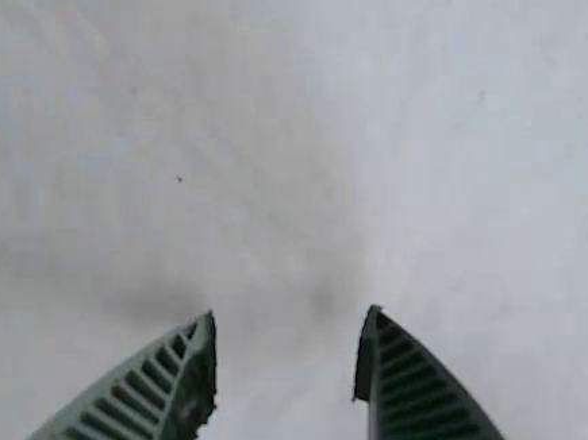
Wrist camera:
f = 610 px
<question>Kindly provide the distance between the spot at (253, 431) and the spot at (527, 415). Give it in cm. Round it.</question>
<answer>7</answer>
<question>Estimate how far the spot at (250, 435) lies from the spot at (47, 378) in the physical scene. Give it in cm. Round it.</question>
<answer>5</answer>
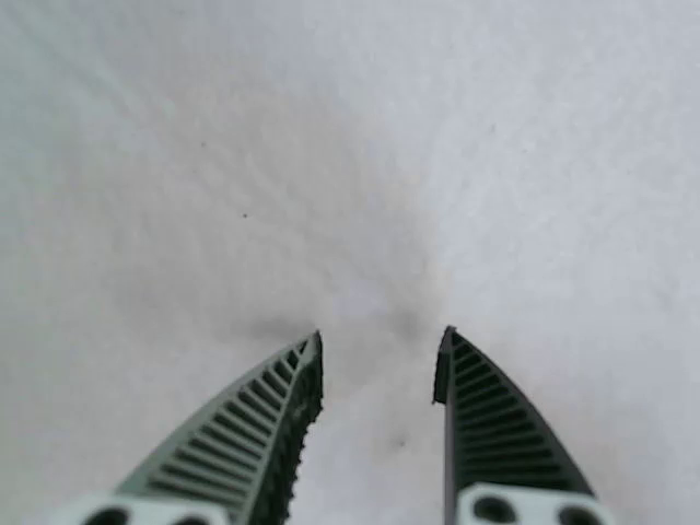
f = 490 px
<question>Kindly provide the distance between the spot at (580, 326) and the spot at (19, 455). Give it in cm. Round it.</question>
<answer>16</answer>
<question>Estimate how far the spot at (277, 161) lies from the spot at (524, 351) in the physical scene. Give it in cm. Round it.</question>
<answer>9</answer>
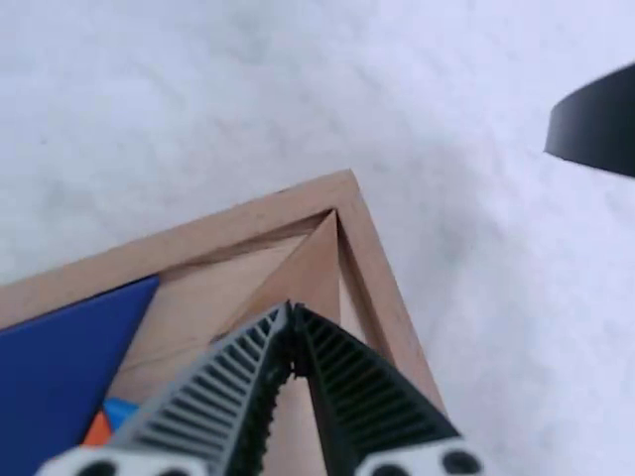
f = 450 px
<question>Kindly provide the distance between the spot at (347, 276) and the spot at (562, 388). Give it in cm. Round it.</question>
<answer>8</answer>
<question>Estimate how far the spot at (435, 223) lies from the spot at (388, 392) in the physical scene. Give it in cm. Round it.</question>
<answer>7</answer>
